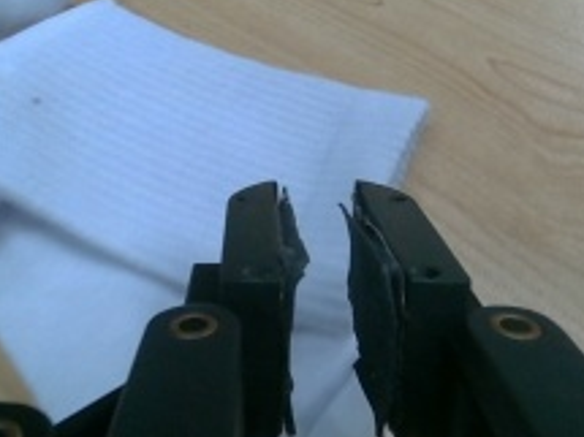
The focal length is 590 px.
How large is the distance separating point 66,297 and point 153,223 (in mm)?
27

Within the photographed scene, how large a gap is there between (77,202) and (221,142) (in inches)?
1.63

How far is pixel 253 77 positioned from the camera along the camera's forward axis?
171mm

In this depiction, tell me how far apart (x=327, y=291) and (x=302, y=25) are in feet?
0.294

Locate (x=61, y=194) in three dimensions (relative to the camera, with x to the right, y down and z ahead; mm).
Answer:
(-59, -6, 148)

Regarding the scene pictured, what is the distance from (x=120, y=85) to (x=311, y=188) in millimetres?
63

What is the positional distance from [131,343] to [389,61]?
10.8 centimetres

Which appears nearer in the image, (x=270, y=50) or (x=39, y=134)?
(x=39, y=134)

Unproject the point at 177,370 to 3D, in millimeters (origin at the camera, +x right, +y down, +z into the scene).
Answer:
(-13, 17, 64)

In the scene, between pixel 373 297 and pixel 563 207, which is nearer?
pixel 373 297

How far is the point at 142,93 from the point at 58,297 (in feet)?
0.203

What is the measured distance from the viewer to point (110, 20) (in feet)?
0.564

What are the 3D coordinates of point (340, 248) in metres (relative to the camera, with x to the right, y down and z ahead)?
(0.011, 0.007, 0.140)

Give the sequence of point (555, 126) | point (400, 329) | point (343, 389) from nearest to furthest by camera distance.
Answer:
point (400, 329) < point (343, 389) < point (555, 126)

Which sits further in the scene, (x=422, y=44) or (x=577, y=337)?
(x=422, y=44)

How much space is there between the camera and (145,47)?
0.172 meters

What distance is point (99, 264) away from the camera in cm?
14.6

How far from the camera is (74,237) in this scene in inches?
5.79

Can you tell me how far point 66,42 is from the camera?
16.4 centimetres

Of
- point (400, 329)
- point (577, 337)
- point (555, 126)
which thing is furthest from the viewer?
point (555, 126)

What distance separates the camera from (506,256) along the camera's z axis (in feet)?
0.497

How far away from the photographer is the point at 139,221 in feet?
0.484

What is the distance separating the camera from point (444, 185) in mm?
159
